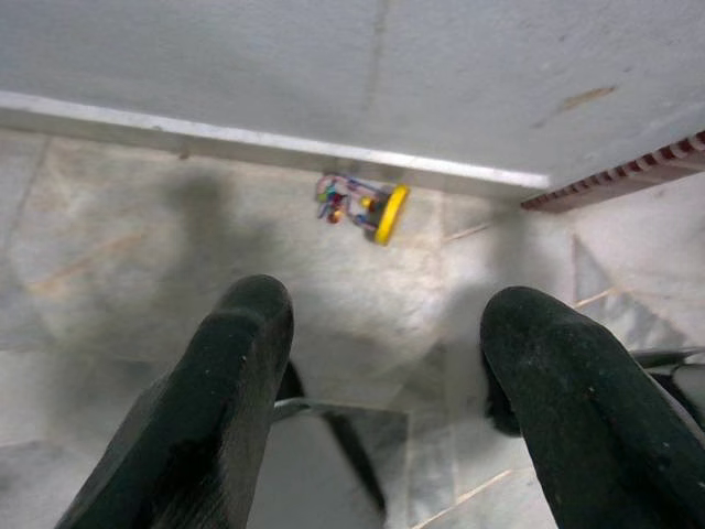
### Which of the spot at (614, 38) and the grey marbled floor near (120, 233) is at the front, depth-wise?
The spot at (614, 38)

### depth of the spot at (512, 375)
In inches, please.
About 3.7 inches

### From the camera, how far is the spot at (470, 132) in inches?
About 18.6 inches

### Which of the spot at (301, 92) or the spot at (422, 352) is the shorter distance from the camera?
The spot at (301, 92)

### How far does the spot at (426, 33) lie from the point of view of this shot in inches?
About 12.3 inches

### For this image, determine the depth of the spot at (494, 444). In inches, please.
About 25.8 inches

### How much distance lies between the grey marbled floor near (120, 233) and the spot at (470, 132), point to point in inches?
About 18.5 inches

